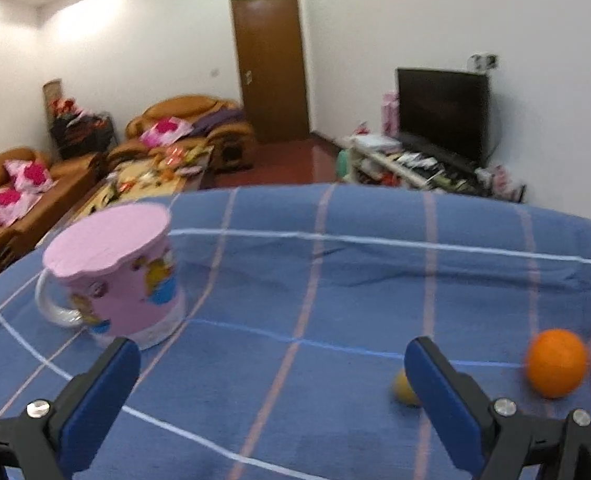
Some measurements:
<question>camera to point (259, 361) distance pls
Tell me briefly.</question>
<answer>0.196 metres from the camera.</answer>
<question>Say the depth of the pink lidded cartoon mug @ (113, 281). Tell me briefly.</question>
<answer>Close to 0.174 metres.</answer>
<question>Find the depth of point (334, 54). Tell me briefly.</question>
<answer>Approximately 3.005 metres.</answer>
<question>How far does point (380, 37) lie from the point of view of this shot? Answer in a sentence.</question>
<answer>Its depth is about 2.085 metres.</answer>
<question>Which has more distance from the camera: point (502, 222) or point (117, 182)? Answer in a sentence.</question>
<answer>Point (117, 182) is the farther one.</answer>
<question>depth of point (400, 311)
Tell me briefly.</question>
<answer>0.219 metres or so.</answer>
